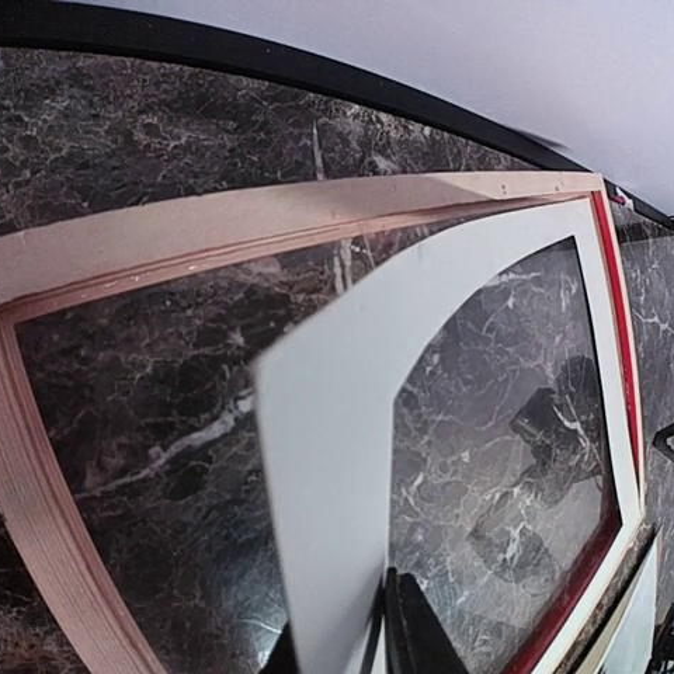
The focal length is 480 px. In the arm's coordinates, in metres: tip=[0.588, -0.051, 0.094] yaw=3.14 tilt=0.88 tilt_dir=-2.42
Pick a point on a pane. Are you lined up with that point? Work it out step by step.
Pane: pixel (504, 494)
Spot straight below the gripper: (216, 526)
Gap right in the picture: about 0.173 m
Gap up in the picture: about -0.017 m (measured parallel to the ground, though from here the point appears above the landing spot)
Picture right, in the arm's axes = (cos(yaw), sin(yaw)) = (cos(3.14), sin(3.14)) = (-1.000, 0.002)
Picture up, in the arm's axes = (-sin(yaw), cos(yaw)) = (-0.002, -1.000)
Move = gap right * picture right + gap up * picture up = 0.173 * (-1.000, 0.002) + (-0.017) * (-0.002, -1.000) = (-0.173, 0.017) m
Goal = tip + move = (0.588, -0.051) + (-0.173, 0.017) = (0.415, -0.034) m
Length of the move = sqrt((-0.173)^2 + 0.017^2) = 0.174 m
Lined up (within 0.02 m)? 0.174 >= 0.02, so no
